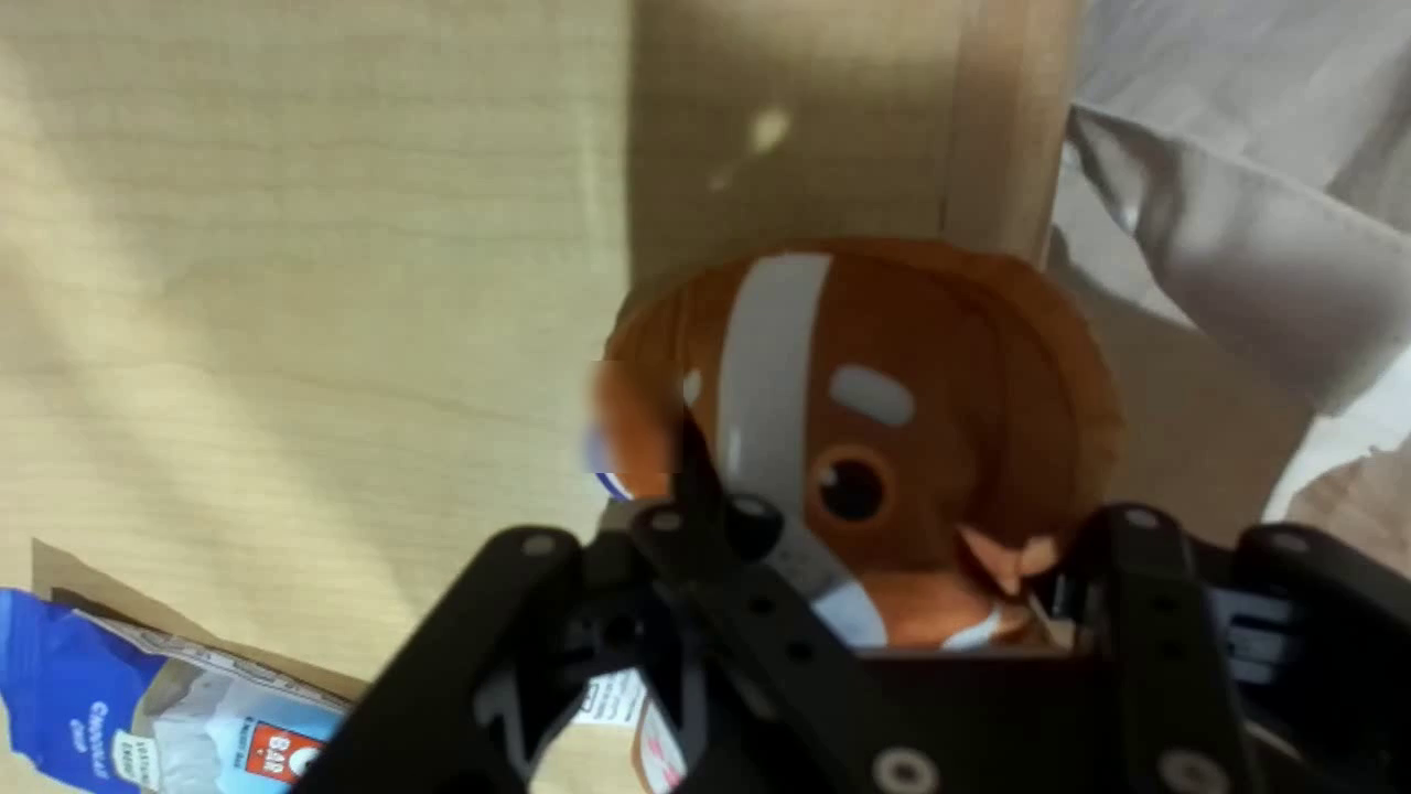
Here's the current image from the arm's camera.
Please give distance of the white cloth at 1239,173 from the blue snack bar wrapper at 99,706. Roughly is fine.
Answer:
It's about 308 millimetres.
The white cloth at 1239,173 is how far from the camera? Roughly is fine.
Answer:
160 millimetres, roughly.
